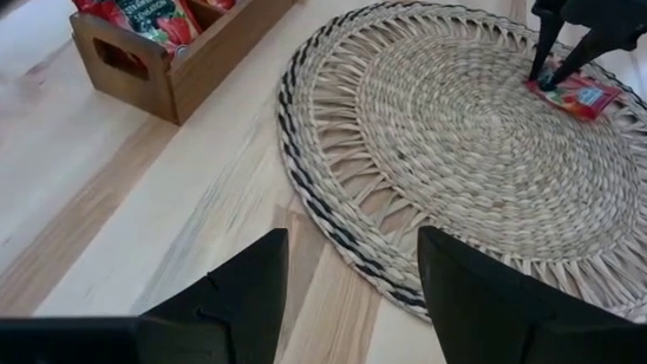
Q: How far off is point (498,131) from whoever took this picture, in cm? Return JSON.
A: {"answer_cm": 33.3}
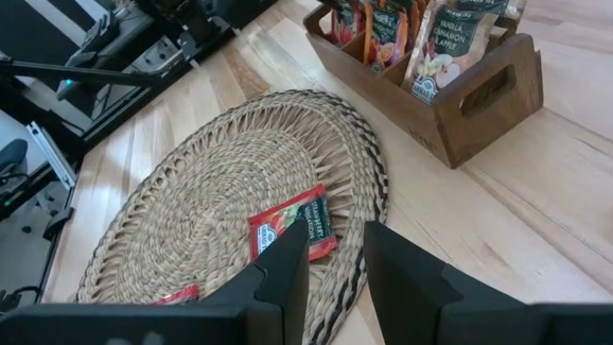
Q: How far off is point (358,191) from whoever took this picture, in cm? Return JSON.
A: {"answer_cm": 26.8}
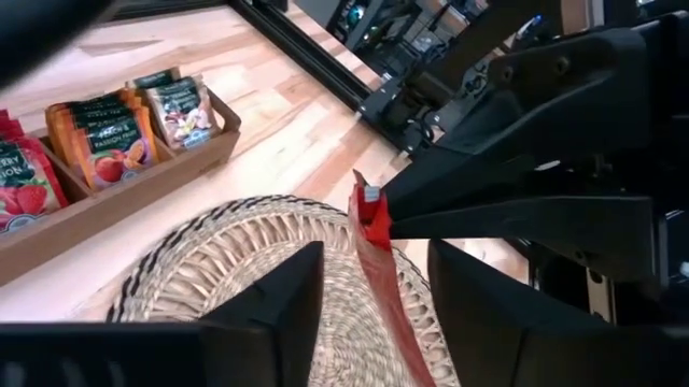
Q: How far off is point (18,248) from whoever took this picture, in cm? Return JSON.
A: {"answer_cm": 23.0}
